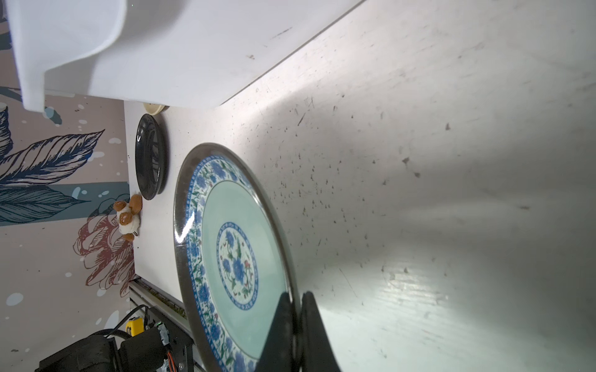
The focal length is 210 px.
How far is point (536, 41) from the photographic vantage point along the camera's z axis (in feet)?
0.292

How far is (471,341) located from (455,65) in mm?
133

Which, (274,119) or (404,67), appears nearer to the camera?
(404,67)

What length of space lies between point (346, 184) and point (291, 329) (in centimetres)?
9.7

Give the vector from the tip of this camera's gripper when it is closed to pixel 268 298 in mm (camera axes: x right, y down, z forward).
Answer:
(-15, 9, 20)

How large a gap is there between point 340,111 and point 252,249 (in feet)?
0.345

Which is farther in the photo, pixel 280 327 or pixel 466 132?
pixel 466 132

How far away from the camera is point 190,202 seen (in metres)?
0.166

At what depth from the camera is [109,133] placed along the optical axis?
603 millimetres

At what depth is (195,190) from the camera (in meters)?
0.157

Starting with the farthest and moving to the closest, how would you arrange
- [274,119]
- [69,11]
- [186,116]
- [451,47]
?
[186,116]
[274,119]
[451,47]
[69,11]

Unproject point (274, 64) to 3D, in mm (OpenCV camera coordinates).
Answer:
(-19, -95, 178)

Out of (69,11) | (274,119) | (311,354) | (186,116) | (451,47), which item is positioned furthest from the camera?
(186,116)

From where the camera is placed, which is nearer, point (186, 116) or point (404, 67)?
point (404, 67)

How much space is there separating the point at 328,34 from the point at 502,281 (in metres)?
0.171

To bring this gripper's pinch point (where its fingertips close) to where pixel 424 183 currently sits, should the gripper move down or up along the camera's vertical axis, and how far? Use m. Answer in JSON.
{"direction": "up", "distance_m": 0.050}

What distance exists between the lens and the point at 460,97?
106mm

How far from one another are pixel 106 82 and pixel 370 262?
0.721ft

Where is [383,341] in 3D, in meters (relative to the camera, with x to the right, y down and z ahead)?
(0.056, 0.097, 0.136)

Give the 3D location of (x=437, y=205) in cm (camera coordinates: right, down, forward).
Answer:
(7.6, 1.2, 11.4)

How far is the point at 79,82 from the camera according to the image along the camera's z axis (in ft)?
0.462

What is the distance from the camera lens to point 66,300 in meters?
0.510

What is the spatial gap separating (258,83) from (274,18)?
0.085 meters

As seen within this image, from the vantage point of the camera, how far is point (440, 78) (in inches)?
4.37

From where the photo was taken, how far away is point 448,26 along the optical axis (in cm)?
10.8

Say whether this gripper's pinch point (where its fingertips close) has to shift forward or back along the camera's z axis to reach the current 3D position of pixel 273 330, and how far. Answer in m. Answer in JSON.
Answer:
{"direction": "back", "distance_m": 0.023}

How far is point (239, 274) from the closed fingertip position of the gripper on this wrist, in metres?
0.054
